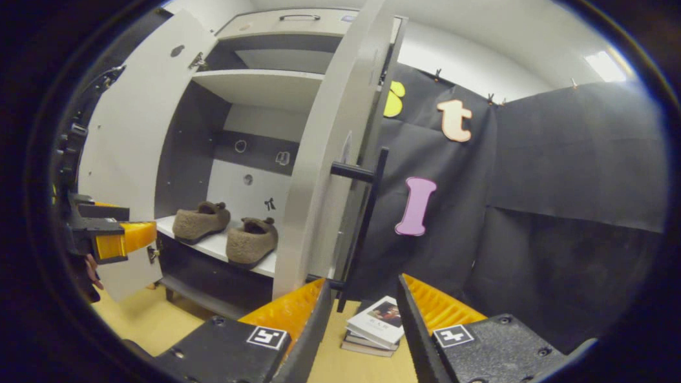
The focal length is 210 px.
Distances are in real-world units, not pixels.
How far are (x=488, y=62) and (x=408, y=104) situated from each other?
2.804 ft

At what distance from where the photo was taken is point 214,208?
472 mm

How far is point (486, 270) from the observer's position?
0.81 metres

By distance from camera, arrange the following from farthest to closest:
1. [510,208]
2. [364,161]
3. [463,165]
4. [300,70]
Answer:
1. [463,165]
2. [510,208]
3. [300,70]
4. [364,161]

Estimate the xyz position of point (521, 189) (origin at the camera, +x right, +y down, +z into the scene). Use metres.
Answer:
(0.824, -0.017, 0.682)

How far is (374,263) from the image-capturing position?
0.98 meters

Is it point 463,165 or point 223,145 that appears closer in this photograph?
point 223,145

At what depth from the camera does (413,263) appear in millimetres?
960

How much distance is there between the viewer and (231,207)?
26.19 inches

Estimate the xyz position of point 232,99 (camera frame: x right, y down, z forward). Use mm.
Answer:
(-388, -364, 589)

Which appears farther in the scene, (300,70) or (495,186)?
(495,186)

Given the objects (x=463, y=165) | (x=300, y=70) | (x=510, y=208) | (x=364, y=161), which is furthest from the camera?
(x=463, y=165)

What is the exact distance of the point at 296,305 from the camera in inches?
3.95

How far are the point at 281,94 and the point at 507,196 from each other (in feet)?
3.44

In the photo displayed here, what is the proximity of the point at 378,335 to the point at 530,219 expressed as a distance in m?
0.84

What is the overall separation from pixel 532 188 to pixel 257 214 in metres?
1.13

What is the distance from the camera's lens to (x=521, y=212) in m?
0.68

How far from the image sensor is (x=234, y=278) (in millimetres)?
564

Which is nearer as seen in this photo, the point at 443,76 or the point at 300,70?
the point at 300,70

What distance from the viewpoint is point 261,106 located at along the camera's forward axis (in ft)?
2.11

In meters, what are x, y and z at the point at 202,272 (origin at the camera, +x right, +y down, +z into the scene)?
(-0.462, 0.294, 0.517)

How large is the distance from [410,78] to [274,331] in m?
1.20

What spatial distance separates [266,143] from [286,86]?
289 millimetres
